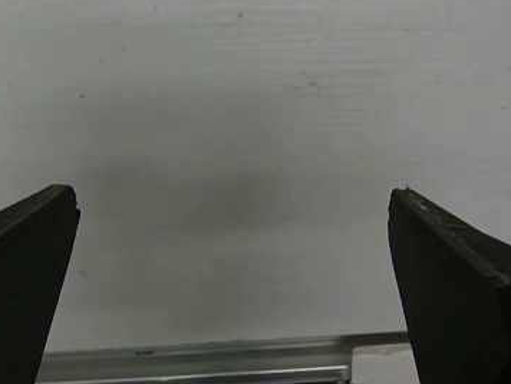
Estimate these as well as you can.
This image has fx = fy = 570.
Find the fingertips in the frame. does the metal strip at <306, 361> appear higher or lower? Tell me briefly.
In the frame, the metal strip at <306, 361> appears lower than the fingertips.
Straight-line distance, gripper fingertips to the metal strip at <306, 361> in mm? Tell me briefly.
The straight-line distance between the gripper tips and the metal strip at <306, 361> is 179 millimetres.
